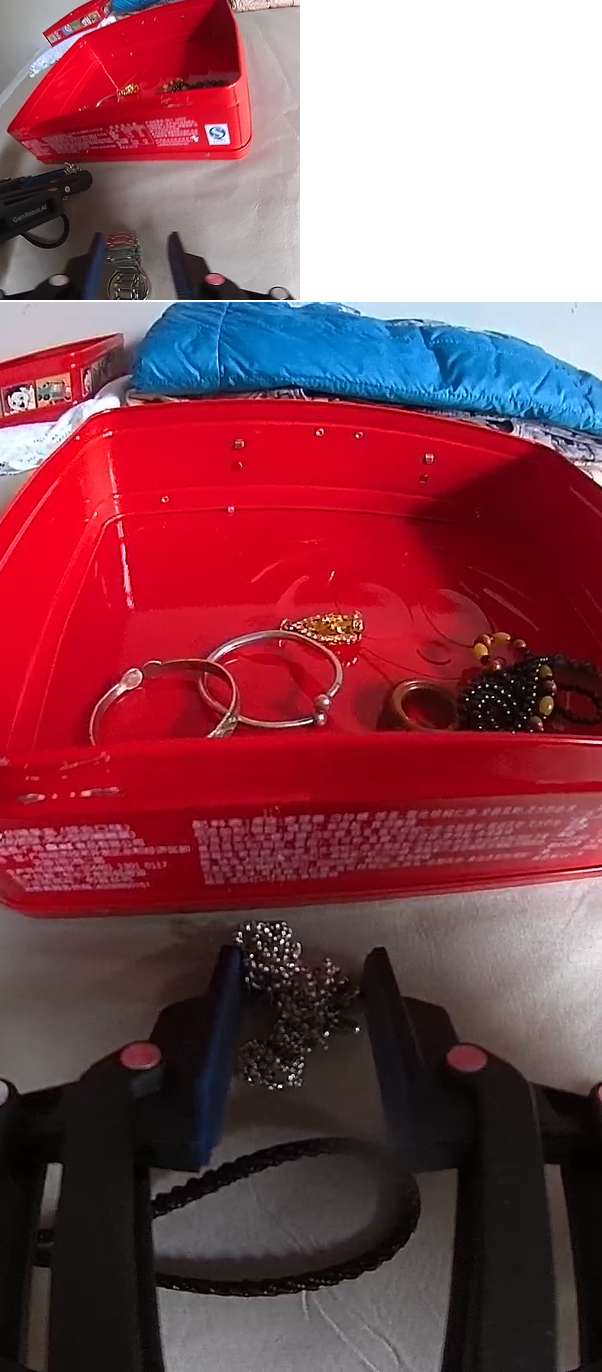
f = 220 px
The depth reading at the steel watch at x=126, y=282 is 11.6 centimeters.
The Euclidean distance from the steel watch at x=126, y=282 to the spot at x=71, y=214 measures 10.0 centimeters.
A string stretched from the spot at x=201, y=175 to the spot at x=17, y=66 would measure 126.4 centimeters.
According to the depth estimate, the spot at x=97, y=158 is 21.3 centimeters from the camera.
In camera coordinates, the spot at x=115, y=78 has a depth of 32.2 centimeters.
